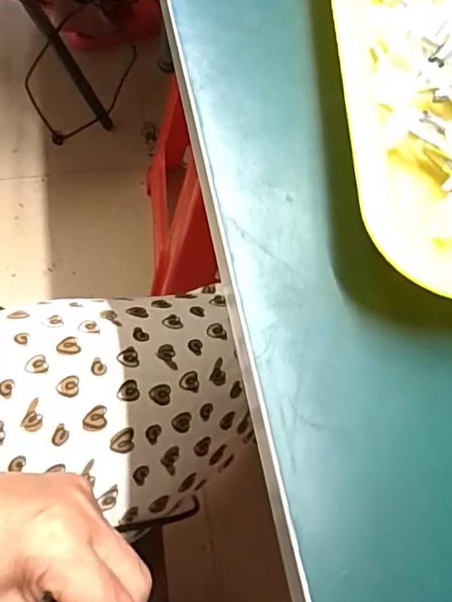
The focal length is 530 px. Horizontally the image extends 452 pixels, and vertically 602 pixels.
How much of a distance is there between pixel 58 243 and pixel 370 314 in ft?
2.861

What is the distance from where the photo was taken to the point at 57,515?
0.241 meters

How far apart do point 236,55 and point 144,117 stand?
932 millimetres

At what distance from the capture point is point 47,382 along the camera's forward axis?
404 mm

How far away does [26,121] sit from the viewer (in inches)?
42.81

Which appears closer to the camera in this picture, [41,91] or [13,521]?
[13,521]

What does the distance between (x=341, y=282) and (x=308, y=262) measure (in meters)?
0.016

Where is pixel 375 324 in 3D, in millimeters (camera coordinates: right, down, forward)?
(60, 8, 227)

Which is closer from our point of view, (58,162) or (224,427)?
(224,427)

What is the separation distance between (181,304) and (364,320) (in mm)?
279

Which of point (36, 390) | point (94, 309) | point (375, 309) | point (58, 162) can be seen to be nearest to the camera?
point (375, 309)

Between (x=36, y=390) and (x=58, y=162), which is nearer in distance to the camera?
(x=36, y=390)

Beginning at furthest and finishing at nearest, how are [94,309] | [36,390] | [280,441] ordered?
[94,309]
[36,390]
[280,441]

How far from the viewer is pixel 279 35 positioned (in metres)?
0.282

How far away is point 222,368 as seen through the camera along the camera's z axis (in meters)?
0.464

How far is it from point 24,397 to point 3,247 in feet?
2.220

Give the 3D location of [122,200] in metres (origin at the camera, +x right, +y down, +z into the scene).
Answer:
(-0.210, -0.204, 1.048)

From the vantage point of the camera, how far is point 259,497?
0.871 metres

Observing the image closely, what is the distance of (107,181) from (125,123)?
164 millimetres

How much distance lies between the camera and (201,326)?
47.4cm

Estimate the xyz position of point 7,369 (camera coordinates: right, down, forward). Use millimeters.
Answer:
(-165, 51, 400)

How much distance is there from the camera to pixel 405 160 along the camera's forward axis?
10.02 inches

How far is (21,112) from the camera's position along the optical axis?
109.5 centimetres
